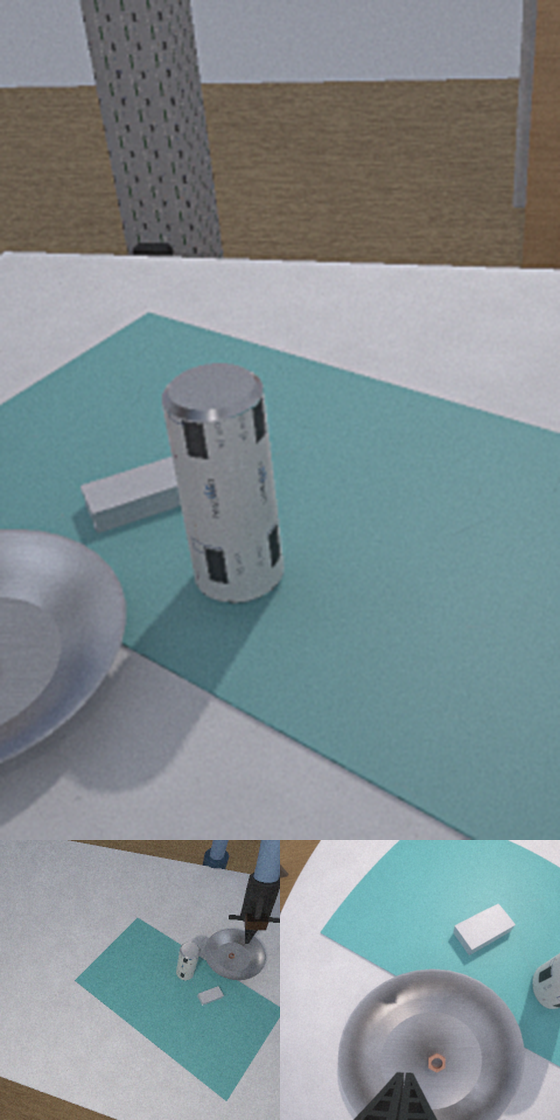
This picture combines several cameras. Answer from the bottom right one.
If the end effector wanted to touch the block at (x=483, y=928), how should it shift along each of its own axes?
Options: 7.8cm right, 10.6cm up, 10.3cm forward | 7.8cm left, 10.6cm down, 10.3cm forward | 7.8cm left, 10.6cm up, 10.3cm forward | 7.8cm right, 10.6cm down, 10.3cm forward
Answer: 7.8cm right, 10.6cm up, 10.3cm forward
